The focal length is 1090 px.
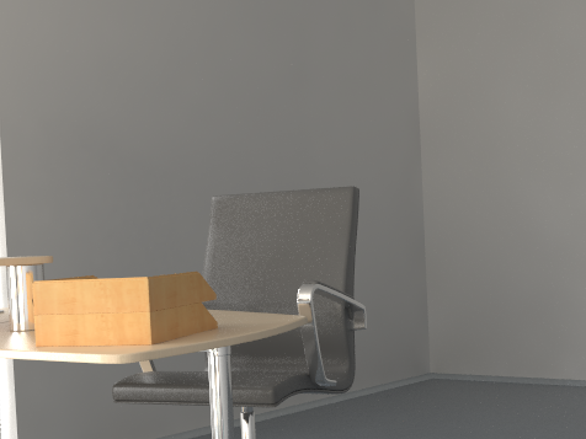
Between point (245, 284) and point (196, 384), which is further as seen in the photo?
point (245, 284)

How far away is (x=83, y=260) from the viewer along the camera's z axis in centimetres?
456

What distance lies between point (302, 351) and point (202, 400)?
20.0 inches

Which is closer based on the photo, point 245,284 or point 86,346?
point 86,346

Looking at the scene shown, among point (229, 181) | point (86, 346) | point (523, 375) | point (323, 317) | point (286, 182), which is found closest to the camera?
point (86, 346)

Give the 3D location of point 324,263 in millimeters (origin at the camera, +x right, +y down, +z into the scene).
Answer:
(92, 131, 3201)

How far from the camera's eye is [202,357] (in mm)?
5101

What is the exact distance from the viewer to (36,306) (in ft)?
6.29

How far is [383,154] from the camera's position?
638cm

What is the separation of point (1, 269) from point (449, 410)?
7.79 feet

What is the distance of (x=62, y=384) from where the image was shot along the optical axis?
14.6 feet

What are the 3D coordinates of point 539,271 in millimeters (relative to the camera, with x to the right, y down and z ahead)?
(1400, 296, 6220)

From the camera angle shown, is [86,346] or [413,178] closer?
[86,346]

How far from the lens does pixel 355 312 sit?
3.16 metres

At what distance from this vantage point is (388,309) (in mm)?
6345

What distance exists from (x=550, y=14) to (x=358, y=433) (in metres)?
2.70

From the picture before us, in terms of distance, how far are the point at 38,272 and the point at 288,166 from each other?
11.2 feet

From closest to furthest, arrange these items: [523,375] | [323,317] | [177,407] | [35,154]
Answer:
1. [323,317]
2. [35,154]
3. [177,407]
4. [523,375]

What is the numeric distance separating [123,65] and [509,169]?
8.31ft

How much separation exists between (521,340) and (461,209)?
0.85 metres

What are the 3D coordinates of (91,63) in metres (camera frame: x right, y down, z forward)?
(-0.85, -0.66, 4.66)

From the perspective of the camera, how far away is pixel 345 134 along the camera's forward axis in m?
6.09

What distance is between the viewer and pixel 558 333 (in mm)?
6155
